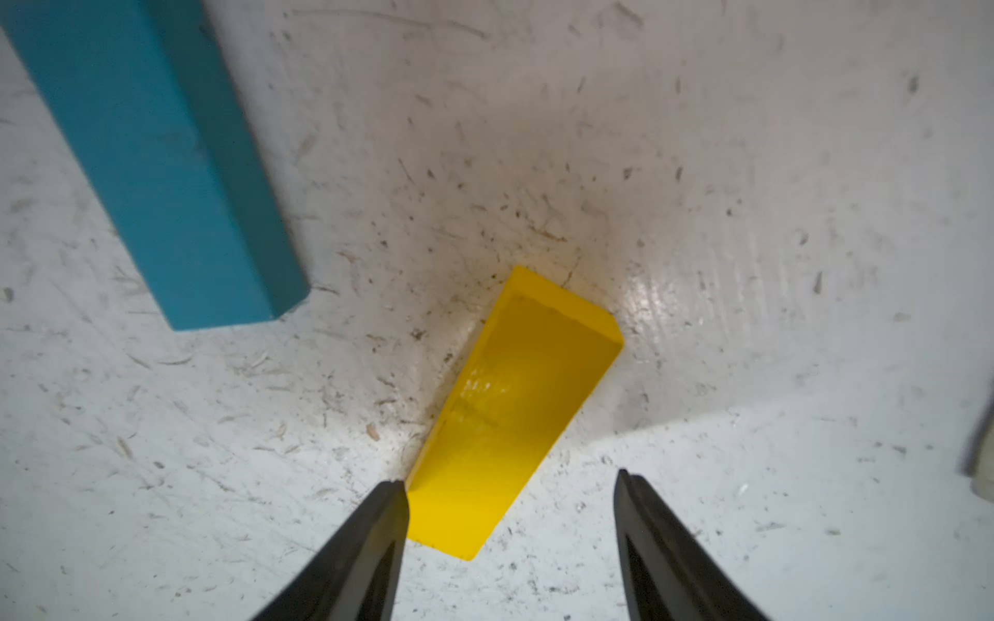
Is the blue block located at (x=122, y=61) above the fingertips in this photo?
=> yes
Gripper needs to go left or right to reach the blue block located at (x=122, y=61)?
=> left
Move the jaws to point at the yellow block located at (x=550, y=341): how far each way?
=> right: 1 cm and up: 4 cm
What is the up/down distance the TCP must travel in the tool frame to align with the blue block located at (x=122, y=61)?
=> up: 10 cm
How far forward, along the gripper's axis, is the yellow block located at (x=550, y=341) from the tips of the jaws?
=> 1 cm
